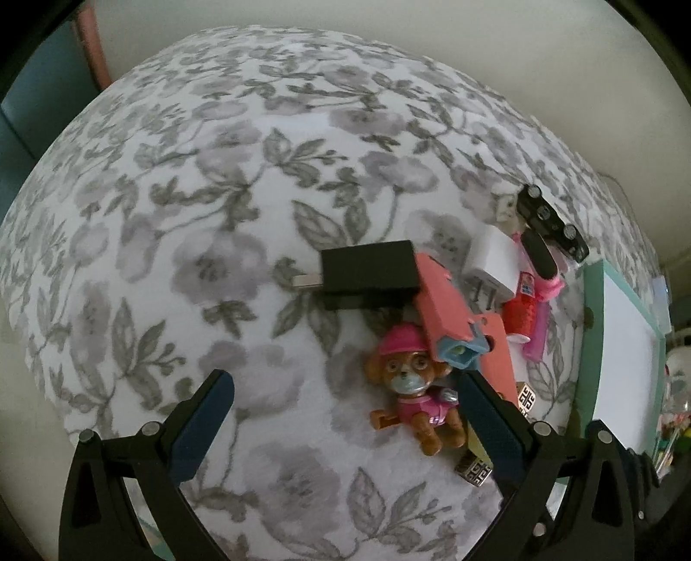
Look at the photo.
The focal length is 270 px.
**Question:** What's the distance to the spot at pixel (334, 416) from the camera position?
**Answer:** 0.148 m.

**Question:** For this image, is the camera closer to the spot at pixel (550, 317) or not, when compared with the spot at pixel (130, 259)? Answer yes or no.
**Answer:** No.

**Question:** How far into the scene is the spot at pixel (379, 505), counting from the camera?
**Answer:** 0.133 m.

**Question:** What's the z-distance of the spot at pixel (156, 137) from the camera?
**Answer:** 0.196 m.

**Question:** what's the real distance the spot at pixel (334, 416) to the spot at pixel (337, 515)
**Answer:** 0.072 m.

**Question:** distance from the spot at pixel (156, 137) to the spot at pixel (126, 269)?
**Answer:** 0.161 m.

